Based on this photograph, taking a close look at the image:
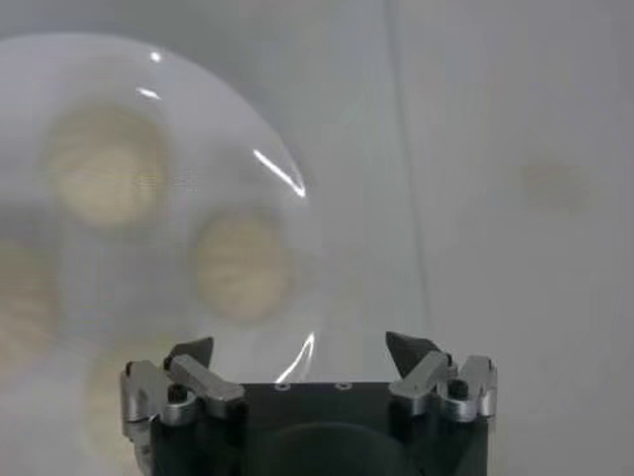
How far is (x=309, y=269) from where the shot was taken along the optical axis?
0.35 metres

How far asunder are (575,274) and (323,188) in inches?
8.47

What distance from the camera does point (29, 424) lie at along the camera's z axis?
23.4cm

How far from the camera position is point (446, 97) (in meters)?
0.44

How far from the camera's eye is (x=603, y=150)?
362 mm

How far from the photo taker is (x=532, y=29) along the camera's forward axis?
37.7 centimetres

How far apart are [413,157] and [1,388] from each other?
0.39 m

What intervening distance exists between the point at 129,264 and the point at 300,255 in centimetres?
13.4

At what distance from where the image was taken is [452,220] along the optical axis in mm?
434

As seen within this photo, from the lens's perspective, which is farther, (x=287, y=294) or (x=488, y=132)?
(x=488, y=132)

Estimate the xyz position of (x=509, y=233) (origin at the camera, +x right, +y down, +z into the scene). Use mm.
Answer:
(170, -4, 394)

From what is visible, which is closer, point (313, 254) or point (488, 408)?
point (488, 408)

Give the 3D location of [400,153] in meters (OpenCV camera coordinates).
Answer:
(0.083, -0.084, 0.436)

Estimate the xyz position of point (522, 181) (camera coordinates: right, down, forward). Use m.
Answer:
(0.177, -0.049, 0.385)

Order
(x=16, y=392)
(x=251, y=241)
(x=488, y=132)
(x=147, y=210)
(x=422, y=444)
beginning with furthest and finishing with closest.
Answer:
(x=488, y=132)
(x=251, y=241)
(x=147, y=210)
(x=16, y=392)
(x=422, y=444)

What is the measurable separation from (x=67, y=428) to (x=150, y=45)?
9.91 inches

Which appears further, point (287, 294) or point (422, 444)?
point (287, 294)

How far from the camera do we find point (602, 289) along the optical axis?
1.164 ft

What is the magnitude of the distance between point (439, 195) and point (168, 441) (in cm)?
36.4

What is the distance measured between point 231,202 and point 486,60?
0.28 meters

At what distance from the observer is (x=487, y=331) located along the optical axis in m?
0.41

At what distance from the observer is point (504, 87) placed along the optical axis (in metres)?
0.40

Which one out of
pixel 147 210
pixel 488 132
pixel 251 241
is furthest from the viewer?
pixel 488 132
